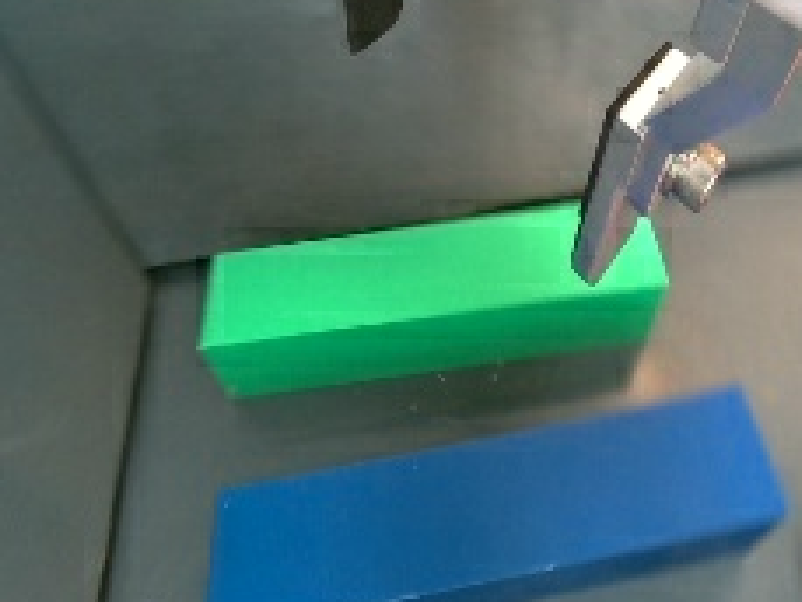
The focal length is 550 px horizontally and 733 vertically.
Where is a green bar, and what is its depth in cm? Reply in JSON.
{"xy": [492, 288], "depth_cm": 23.5}
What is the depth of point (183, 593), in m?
0.219
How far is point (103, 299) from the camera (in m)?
0.261
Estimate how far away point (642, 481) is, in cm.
19.3
